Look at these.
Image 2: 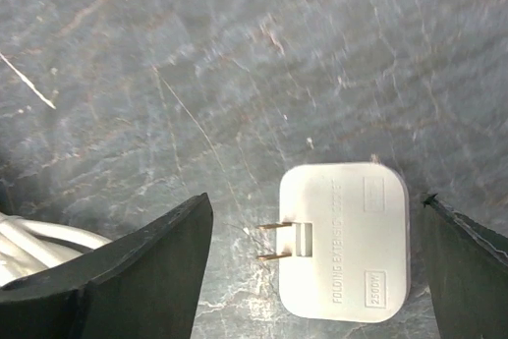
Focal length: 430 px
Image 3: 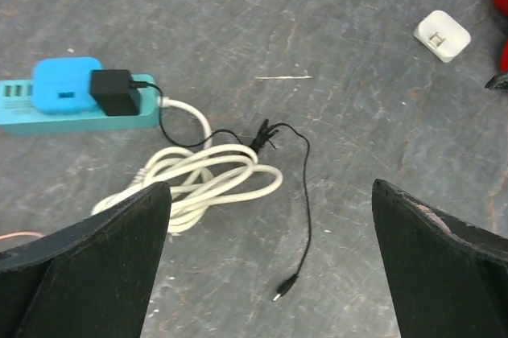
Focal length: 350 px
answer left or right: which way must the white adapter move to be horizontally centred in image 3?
left
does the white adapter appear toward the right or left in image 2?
right
